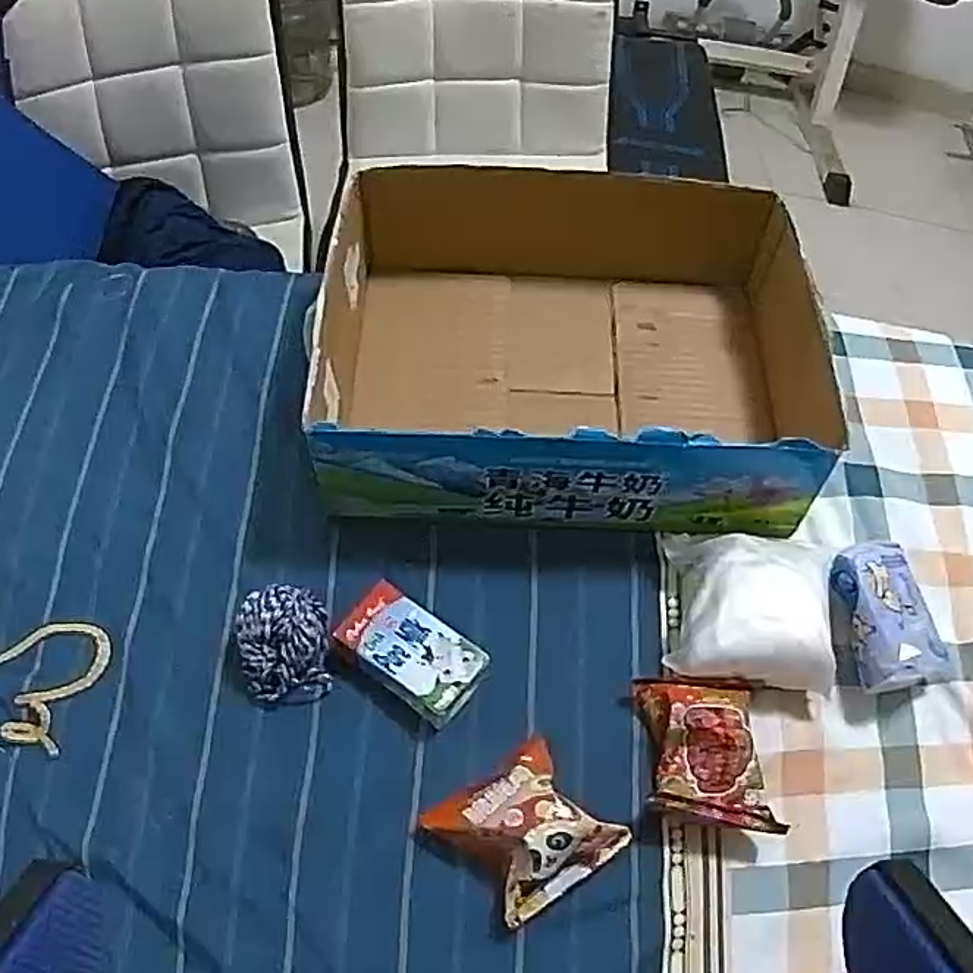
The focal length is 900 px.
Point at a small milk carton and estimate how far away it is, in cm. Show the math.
Location: (407, 653)
Opposite edges: (351, 608), (468, 696)
Size in the image = sqrt((468 - 351)^2 + (696 - 608)^2) = 146 px
True size ≈ 8.8 cm
Distance from the camera = focal length * true size / size in the image = 900 * 8.8 / 146 = 54.2 cm
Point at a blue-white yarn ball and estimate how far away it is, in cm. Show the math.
Location: (273, 639)
Opposite edges: (274, 584), (284, 704)
Size in the image = sqrt((284 - 274)^2 + (704 - 584)^2) = 120 px
True size ≈ 7.2 cm
Distance from the camera = focal length * true size / size in the image = 900 * 7.2 / 120 = 54.0 cm
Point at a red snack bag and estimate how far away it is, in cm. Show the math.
Location: (706, 752)
Opposite edges: (653, 769), (755, 749)
Size in the image = sqrt((755 - 653)^2 + (769 - 749)^2) = 104 px
True size ≈ 6.1 cm
Distance from the camera = focal length * true size / size in the image = 900 * 6.1 / 104 = 52.8 cm
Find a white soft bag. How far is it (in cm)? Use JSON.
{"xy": [752, 608], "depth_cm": 51.2}
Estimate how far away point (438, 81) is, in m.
1.119
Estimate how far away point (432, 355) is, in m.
0.653
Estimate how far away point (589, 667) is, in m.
0.549
